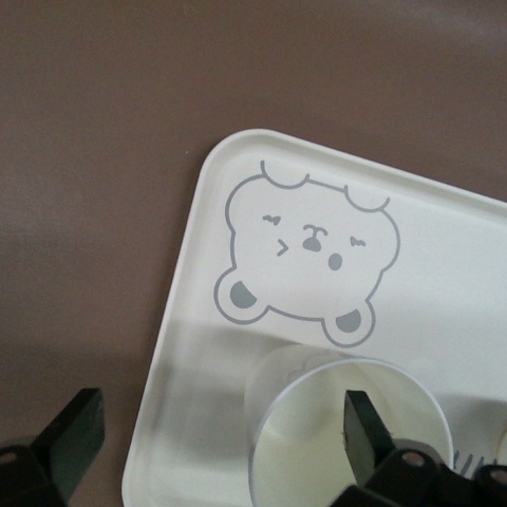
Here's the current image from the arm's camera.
Operator: Is the cup located at (305, 453) sitting left or right of the fingertips?
Robot: Right
Operator: what's the in-plane offset to the tray located at (317, 245) from the tool tip's line
Report lengths in centimetres.
Robot: Right: 4.8 cm / up: 6.3 cm
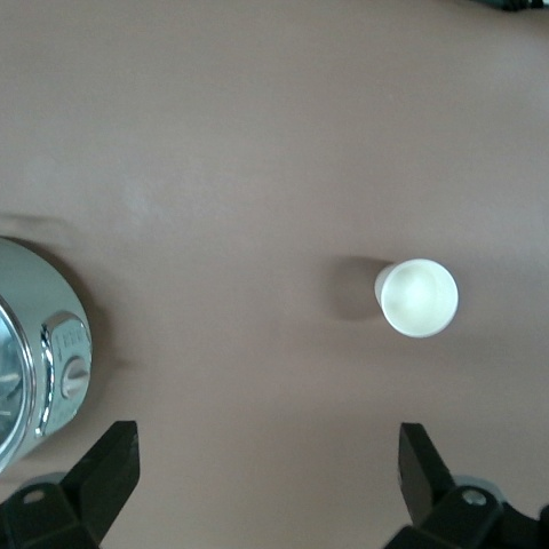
Operator: Is the cup located at (415, 291) sitting left or right of the fingertips?
Robot: Right
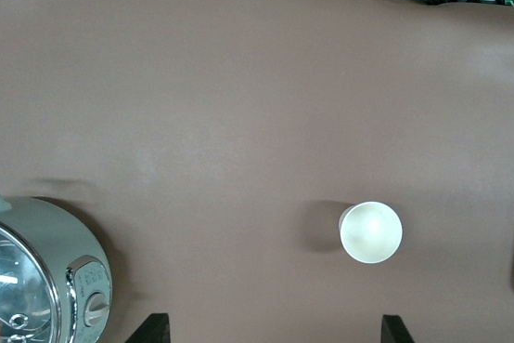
Operator: Is the cup located at (370, 227) sitting left or right of the fingertips?
Robot: Right
